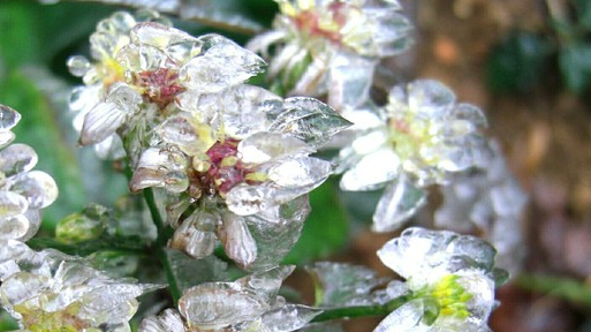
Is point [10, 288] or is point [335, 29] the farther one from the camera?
Point [335, 29]
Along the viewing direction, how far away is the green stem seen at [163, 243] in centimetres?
13 cm
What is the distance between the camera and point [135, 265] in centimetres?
13 cm
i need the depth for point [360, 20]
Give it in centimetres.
14 cm
